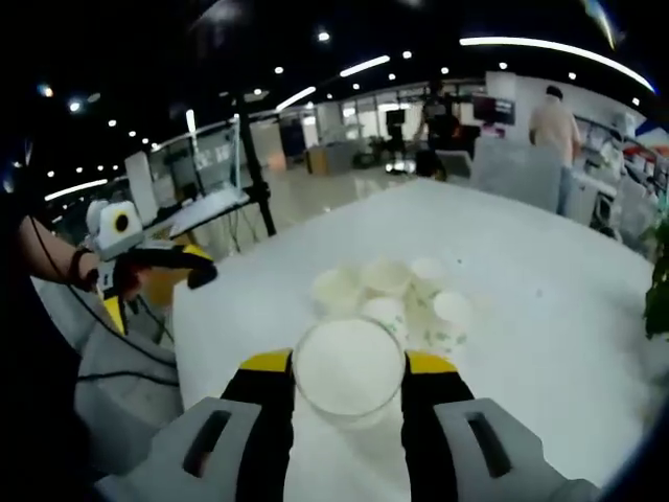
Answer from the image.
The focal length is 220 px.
Between the white paper cup @ (348,368) and the point at (200,302), the object deeper in the scene is the point at (200,302).
Between the point at (479,95) and the point at (527,339), the object deeper in the scene is the point at (479,95).
Between the point at (343,294) and the point at (296,377), the object deeper in the scene is the point at (343,294).
Between the point at (404,173) and the point at (264,242), the object deeper in the scene is the point at (404,173).
Measured point to point, the white paper cup @ (348,368) and the point at (264,242) are 0.644 metres apart.
In the real scene, the point at (200,302) and the point at (296,377) are separated by 0.490 metres, point to point.
The point at (343,294) and the point at (404,173) are 4.694 metres apart.
